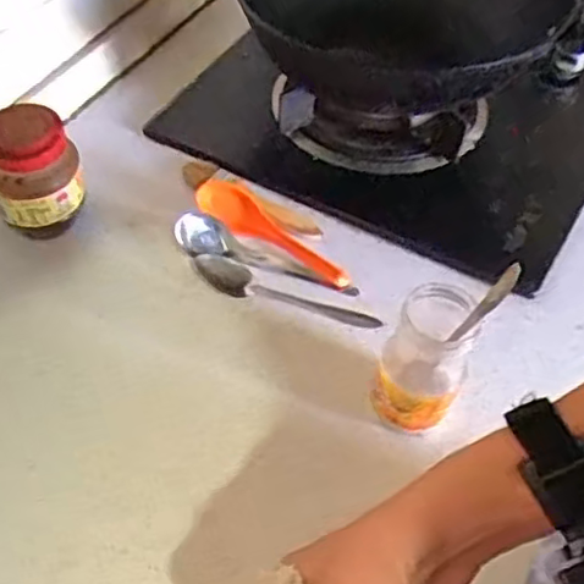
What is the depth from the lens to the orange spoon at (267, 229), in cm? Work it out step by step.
Edges: (202, 183), (344, 288)
Physical size across the line of sight ≈ 16.4 cm
Size in pixels = sqrt((344 - 202)^2 + (288 - 183)^2) = 177 px
Focal length ≈ 750 px
Distance = focal length * physical size / size in pixels = 750 * 16.4 / 177 = 69.5 cm
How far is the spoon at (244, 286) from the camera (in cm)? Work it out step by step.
Edges: (192, 257), (370, 328)
Physical size across the line of sight ≈ 17.0 cm
Size in pixels = sqrt((370 - 192)^2 + (328 - 257)^2) = 192 px
Distance = focal length * physical size / size in pixels = 750 * 17.0 / 192 = 66.4 cm
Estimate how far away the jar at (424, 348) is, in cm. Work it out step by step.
Edges: (445, 284), (404, 432)
Physical size across the line of sight ≈ 11.4 cm
Size in pixels = sqrt((445 - 404)^2 + (432 - 284)^2) = 154 px
Distance = focal length * physical size / size in pixels = 750 * 11.4 / 154 = 55.5 cm
